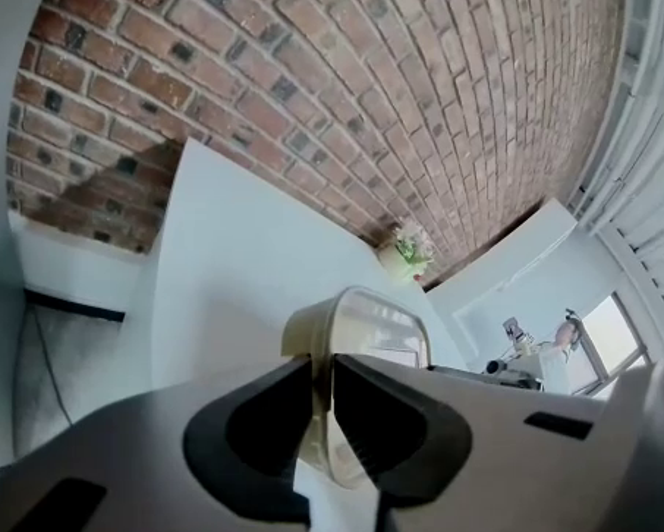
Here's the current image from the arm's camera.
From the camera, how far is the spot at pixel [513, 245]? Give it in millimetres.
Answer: 1313 millimetres
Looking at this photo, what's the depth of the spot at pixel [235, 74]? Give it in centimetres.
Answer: 26.9 centimetres
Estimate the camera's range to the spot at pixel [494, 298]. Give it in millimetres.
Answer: 2039 millimetres
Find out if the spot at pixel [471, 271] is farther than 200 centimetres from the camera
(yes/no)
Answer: No
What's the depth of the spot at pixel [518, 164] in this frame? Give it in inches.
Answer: 31.1 inches
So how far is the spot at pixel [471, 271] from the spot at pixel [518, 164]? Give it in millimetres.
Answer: 852 millimetres
